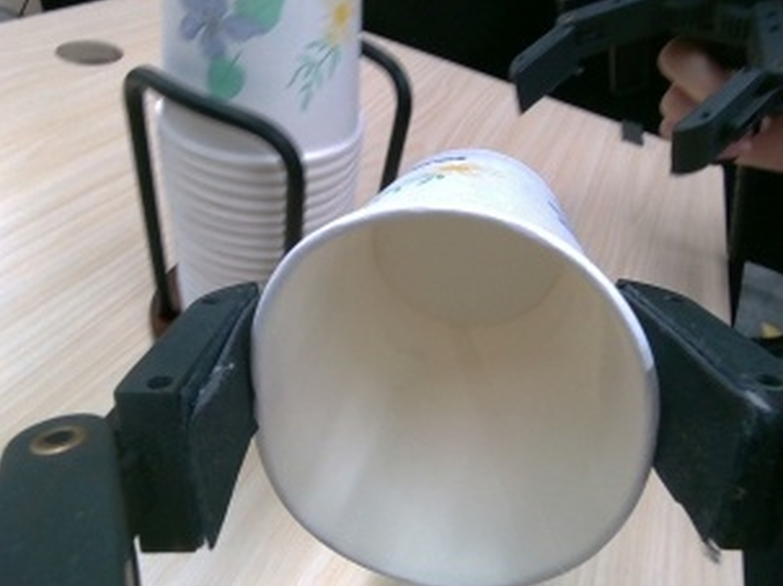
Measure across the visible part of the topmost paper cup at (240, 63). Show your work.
True size ≈ 5.9 cm
Edge pixels: (164, 63), (357, 63)
Size in pixels = 357 − 164 = 193 px
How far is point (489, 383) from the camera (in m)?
0.131
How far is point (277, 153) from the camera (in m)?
0.160
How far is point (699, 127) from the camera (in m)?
0.190
